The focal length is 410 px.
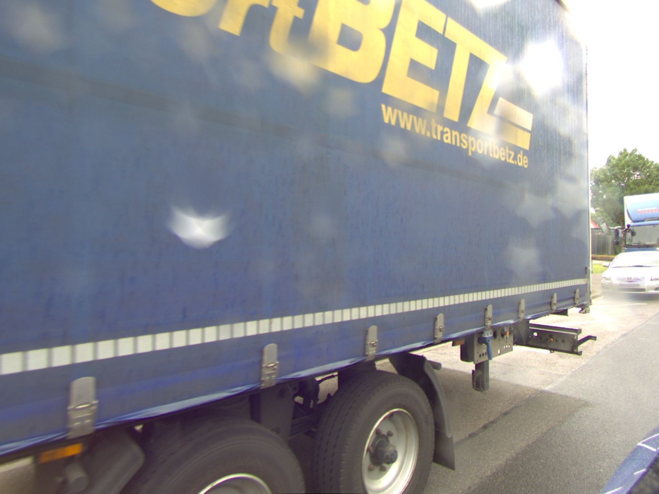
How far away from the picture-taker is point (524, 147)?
306 centimetres

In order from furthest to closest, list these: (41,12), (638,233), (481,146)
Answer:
(638,233) → (481,146) → (41,12)

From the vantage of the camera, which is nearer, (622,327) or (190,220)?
(190,220)

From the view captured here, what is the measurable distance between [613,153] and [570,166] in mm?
47659

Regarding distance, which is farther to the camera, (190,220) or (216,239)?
(190,220)

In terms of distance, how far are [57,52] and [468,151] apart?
217 cm

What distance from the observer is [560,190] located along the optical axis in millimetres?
3540

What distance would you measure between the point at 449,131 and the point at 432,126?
1.29 feet

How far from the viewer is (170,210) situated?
4.25 feet

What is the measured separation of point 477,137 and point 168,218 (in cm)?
209

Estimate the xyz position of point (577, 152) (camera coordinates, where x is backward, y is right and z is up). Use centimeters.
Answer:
(-383, 229, 84)

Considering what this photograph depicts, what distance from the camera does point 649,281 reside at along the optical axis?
1213 centimetres

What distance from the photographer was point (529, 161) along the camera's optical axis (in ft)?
10.2

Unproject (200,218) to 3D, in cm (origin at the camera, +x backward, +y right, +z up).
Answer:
(-121, -39, 8)

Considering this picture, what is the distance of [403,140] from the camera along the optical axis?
83.3 inches

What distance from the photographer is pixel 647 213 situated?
1653 centimetres

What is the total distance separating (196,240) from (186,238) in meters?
0.03

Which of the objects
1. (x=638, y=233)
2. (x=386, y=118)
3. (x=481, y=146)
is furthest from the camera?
(x=638, y=233)

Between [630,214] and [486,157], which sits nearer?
[486,157]

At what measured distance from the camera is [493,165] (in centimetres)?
277

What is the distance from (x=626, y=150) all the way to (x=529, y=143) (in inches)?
1886

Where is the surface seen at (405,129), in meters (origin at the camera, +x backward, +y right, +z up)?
(-1.88, 0.35, 0.52)

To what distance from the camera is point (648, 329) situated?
24.8 feet
